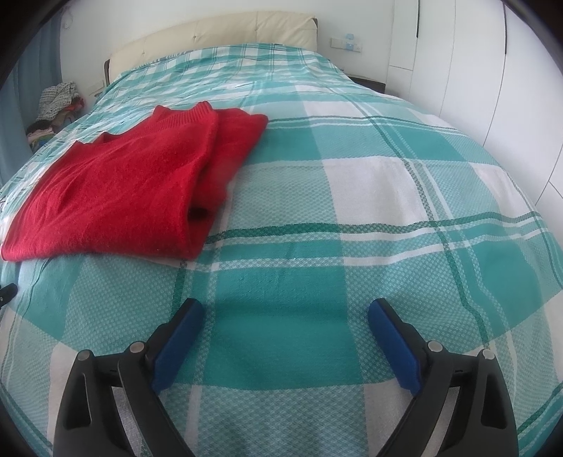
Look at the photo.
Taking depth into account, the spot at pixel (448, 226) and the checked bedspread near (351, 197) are 0.077 m apart.
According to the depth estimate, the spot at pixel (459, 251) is 0.109 m from the camera.
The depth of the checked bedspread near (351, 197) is 0.144 m.
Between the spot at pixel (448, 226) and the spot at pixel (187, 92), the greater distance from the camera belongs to the spot at pixel (187, 92).
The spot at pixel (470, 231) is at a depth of 0.117 m.
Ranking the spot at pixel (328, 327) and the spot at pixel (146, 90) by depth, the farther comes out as the spot at pixel (146, 90).
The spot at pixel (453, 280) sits 0.098 m from the camera.
